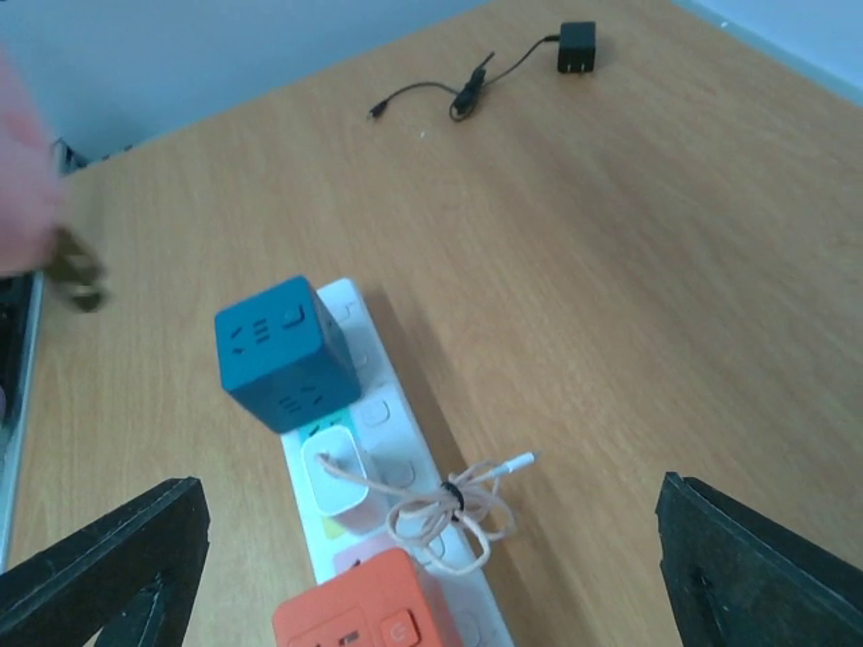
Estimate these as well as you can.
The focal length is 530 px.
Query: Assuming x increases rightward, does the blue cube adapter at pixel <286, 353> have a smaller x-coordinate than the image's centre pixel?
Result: yes
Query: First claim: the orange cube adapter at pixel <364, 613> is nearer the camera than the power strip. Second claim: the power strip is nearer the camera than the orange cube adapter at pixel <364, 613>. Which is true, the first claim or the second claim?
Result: the first claim
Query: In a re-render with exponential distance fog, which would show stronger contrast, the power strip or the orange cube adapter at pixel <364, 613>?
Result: the orange cube adapter
